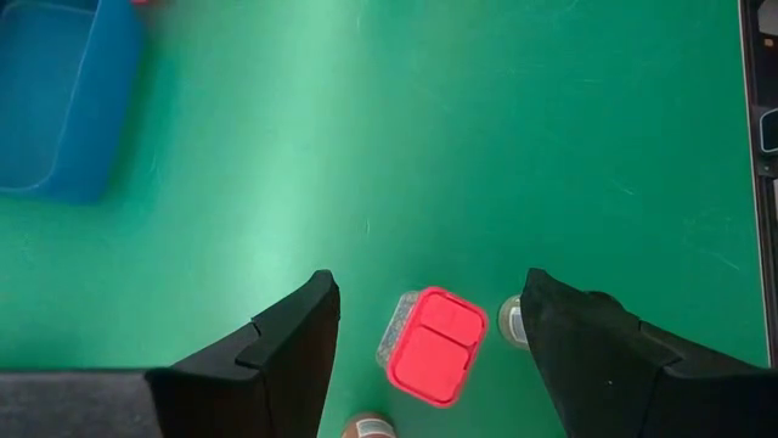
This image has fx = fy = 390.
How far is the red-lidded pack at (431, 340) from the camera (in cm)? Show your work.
Real size ~ 6.5 cm
Edge pixels: (408, 393), (453, 294)
Size in the image = sqrt((453 - 408)**2 + (393 - 294)**2) = 109 px
Depth = focal length * real size / size in the image = 390 * 6.5 / 109 = 23.3 cm
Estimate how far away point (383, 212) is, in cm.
34.3
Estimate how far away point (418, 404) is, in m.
0.315
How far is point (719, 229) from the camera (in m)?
0.386
